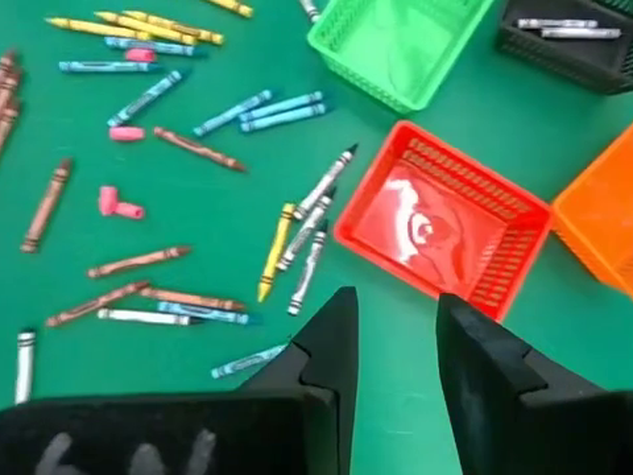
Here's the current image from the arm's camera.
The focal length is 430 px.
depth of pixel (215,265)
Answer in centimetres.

39.1

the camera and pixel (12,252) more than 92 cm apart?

No.

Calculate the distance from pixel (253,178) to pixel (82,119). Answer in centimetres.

16.5

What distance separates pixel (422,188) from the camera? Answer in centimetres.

38.6

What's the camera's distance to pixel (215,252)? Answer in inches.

15.5

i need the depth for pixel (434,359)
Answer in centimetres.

37.4

